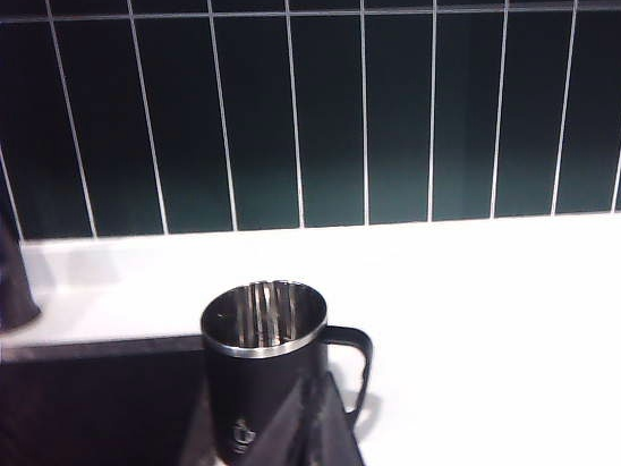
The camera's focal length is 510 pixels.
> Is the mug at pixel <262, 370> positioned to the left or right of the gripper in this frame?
Left.
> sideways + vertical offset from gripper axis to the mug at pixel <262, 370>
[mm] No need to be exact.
Left: 59 mm and down: 175 mm.
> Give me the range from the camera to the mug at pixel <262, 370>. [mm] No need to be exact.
315 mm.
